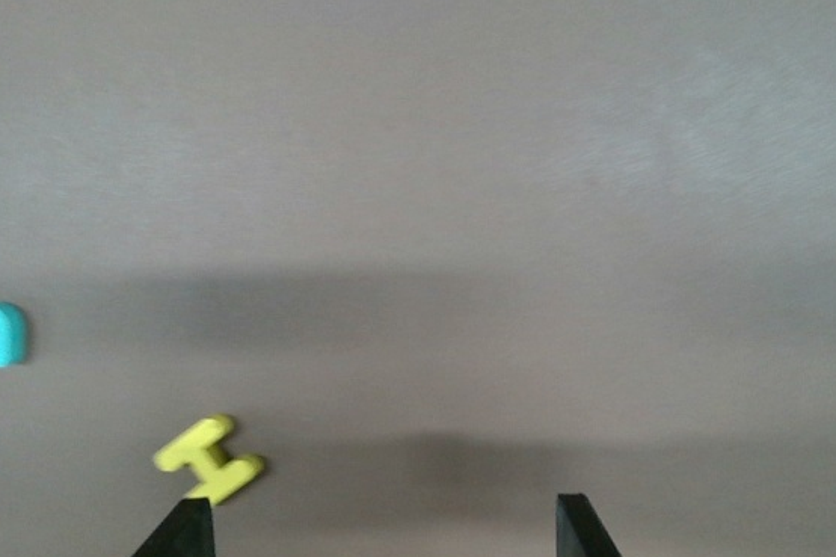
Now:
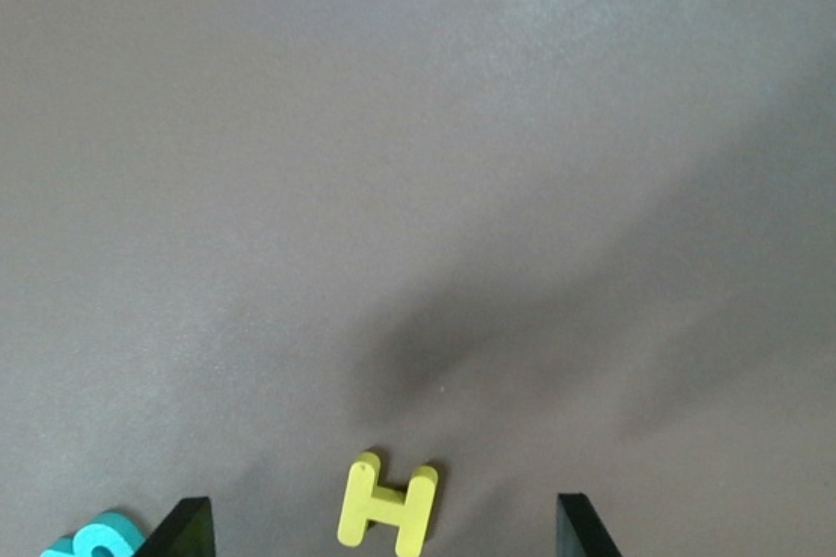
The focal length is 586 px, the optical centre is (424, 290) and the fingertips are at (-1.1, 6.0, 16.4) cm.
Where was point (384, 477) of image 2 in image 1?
[224, 440]
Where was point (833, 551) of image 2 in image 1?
out of view
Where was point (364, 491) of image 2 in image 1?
[199, 441]
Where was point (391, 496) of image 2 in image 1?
[216, 457]
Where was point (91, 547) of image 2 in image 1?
out of view
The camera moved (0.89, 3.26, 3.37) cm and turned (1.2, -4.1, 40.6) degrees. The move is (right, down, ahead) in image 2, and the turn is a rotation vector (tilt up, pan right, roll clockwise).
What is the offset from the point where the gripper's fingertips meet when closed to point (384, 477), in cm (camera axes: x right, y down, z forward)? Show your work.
Match in image 1: (224, 440)
Lens distortion: small
Without the rotation = (224, 440) rotated by (-1.2, 4.1, -40.6) degrees = (413, 530)
Shift in y = 530 - 477 = 53 px
Pixels from centre = 530 - 290 = 240 px
Depth = (focal length * move down - pixels from centre * move ahead) / shift = (586 * 3.26 - 240 * 3.37) / 53 = (1910.36 - 808.8) / 53 = 1101.56 / 53 = 20.8 cm
Right of the camera = (x - centre x) * depth / focal length = (384 - 424) * 20.8 / 586 = -1.4 cm
Down from the camera = (y - centre y) * depth / focal length = (477 - 290) * 20.8 / 586 = 6.6 cm
From the fingertips = (right, down, depth) - fingertips = (-1.4, 6.6, 20.8) - (-1.1, 6.0, 16.4) = (-0.3, 0.6, 4.4) cm
Would closing now pinch that exact spot? no
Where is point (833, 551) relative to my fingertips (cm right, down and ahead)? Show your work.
Match in image 1: out of view, so can't triangulate
Depth ~ 19.1 cm
Right of the camera ~ 13.5 cm
Down from the camera ~ 8.6 cm
From the fingertips = (right, down, depth) - fingertips = (13.5, 8.6, 19.1) - (-1.1, 6.0, 16.4) = (14.6, 2.6, 2.7) cm
Would closing now pinch that exact spot? no
